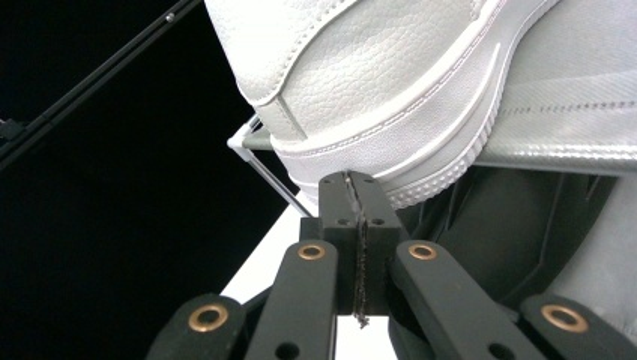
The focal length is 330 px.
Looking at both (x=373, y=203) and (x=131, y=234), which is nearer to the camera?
(x=373, y=203)

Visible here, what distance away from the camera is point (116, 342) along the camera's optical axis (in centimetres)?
102.6

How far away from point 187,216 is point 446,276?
1.144 metres

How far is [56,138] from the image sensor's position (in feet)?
2.842

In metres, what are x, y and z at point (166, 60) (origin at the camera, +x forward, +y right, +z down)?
(0.989, -0.462, -0.363)

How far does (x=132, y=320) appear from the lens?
1.049m

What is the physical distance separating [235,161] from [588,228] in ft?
3.461

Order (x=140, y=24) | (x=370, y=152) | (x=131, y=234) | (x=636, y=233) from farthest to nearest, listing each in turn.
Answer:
1. (x=131, y=234)
2. (x=140, y=24)
3. (x=636, y=233)
4. (x=370, y=152)

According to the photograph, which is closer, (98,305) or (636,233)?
(636,233)

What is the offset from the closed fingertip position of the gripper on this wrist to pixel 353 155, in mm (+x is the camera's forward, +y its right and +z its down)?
(7, 4, -15)

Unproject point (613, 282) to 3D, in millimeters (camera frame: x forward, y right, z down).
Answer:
(221, 201, 70)

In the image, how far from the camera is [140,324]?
3.485 feet

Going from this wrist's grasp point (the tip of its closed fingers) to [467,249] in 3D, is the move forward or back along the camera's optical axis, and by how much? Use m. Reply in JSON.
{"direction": "forward", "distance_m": 0.155}

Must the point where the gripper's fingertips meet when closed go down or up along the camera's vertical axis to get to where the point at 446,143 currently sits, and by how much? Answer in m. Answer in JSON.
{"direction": "up", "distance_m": 0.019}

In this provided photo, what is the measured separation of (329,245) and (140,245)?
3.718 feet

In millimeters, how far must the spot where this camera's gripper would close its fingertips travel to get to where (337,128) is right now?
25

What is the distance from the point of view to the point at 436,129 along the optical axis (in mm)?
104

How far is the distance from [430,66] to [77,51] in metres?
1.069

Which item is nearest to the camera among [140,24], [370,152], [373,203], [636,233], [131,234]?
[373,203]

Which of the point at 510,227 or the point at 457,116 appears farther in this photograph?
the point at 510,227

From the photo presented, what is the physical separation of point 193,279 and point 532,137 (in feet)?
3.968

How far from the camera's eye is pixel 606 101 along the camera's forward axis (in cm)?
10.6

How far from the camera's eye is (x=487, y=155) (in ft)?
0.340

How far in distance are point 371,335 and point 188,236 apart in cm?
94.8

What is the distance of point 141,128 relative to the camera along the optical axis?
0.983 meters

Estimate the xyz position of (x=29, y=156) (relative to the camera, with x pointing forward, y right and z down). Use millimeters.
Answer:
(840, -748, -59)

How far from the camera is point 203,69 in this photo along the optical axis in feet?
3.467
